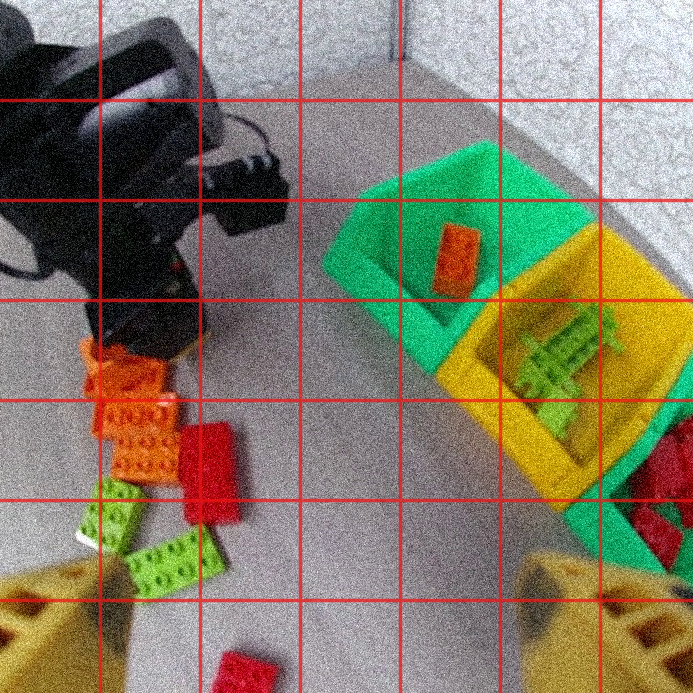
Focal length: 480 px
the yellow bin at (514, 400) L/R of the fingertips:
right
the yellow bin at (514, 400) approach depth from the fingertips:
0.168 m
